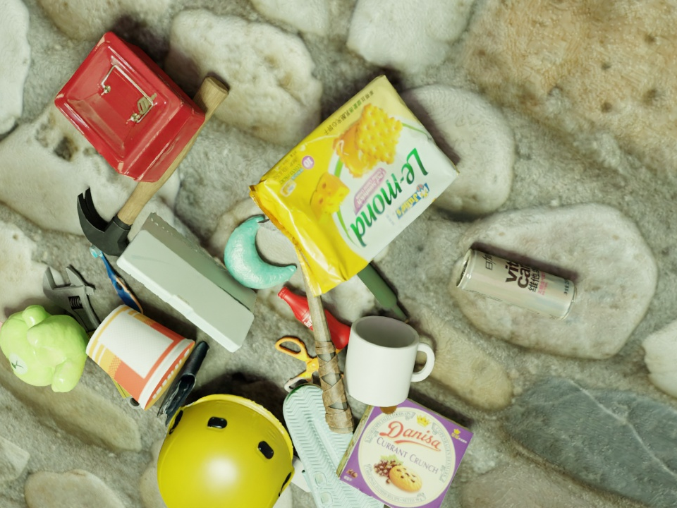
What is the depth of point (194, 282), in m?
0.86
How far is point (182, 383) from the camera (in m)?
0.98
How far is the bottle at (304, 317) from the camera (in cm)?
92.1
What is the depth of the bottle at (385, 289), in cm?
88.7
